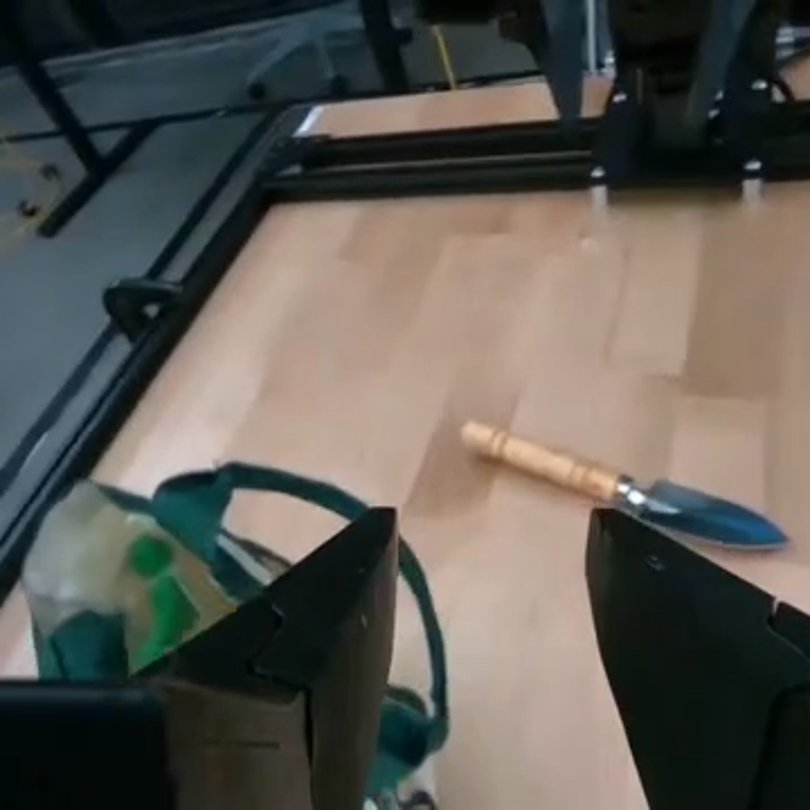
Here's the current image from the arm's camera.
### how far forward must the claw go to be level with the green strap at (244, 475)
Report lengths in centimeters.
15.2 cm

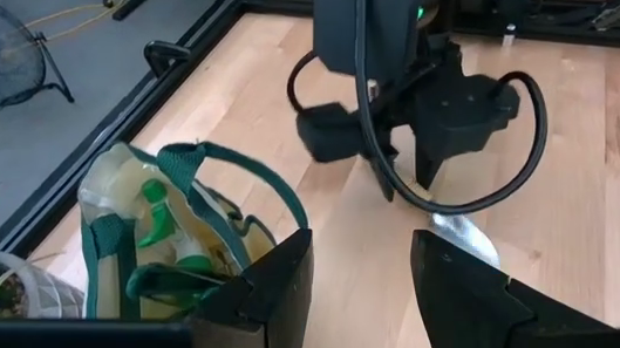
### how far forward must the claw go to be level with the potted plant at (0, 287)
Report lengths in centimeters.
8.3 cm

